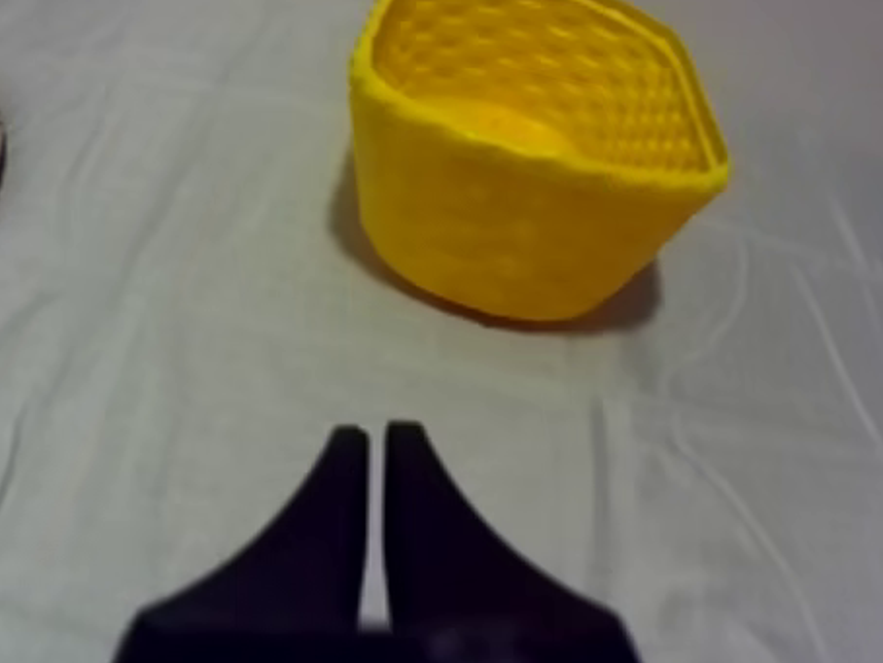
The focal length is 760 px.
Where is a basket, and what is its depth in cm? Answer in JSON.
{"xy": [541, 160], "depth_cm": 28.6}
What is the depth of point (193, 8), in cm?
52.5
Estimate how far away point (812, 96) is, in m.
0.634
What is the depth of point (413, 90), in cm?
46.9
